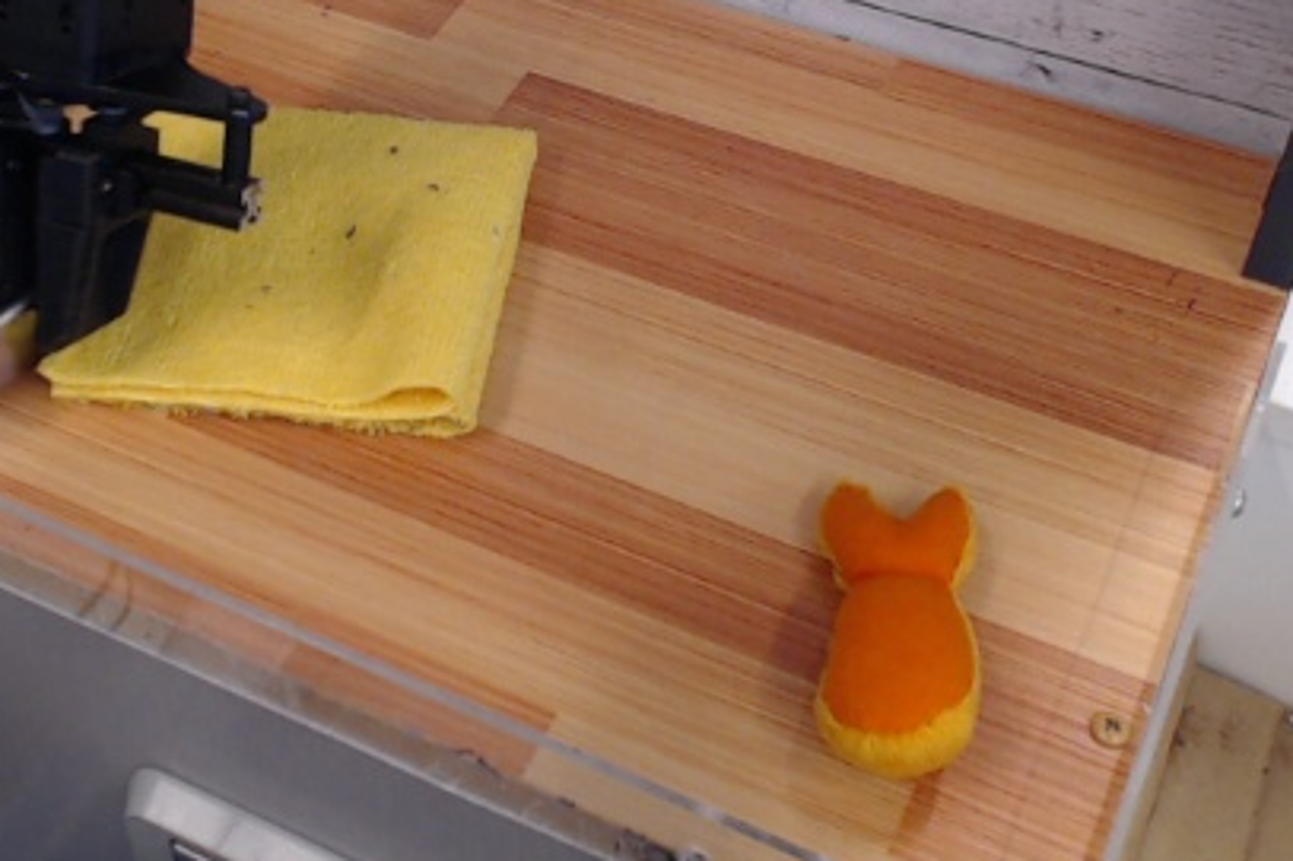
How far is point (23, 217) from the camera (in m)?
0.450
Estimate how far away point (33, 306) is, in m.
0.464
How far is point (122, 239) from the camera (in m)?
0.455
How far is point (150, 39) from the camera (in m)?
0.440
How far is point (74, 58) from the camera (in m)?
0.418
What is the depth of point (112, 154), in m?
0.425
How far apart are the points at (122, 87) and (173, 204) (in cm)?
2.8
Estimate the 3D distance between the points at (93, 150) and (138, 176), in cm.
1.1
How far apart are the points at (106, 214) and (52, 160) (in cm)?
1.7
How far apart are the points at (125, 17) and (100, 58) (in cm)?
1.2
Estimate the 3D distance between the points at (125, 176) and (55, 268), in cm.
2.7
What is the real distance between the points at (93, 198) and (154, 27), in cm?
4.4
